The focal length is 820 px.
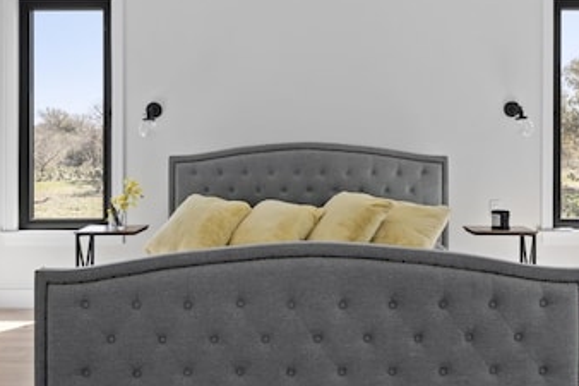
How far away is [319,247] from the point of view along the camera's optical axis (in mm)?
2798

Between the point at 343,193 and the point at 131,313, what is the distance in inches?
103

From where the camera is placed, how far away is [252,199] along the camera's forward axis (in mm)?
5585

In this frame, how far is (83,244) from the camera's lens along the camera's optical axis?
5.91 metres

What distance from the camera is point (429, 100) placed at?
229 inches

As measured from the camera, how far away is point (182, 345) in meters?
2.78

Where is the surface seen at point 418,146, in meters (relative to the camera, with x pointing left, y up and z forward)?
(-0.93, 0.33, 5.82)

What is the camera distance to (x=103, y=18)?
6.03m

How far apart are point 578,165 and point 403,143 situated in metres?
1.34

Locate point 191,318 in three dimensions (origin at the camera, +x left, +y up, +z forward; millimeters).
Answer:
(330, -419, 2783)

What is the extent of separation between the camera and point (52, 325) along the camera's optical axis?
110 inches

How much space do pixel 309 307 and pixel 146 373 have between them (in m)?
0.59

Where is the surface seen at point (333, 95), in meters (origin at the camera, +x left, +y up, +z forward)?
(-0.31, 0.70, 5.83)

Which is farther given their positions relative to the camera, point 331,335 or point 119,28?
point 119,28

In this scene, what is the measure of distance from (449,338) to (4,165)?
4208 millimetres

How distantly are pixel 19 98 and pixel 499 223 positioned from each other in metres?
3.56

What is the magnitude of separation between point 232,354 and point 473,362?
32.1 inches

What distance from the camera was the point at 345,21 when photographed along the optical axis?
5828 millimetres

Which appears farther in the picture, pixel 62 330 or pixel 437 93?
pixel 437 93

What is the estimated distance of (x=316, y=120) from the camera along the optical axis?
583 cm

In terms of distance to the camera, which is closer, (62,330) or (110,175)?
(62,330)
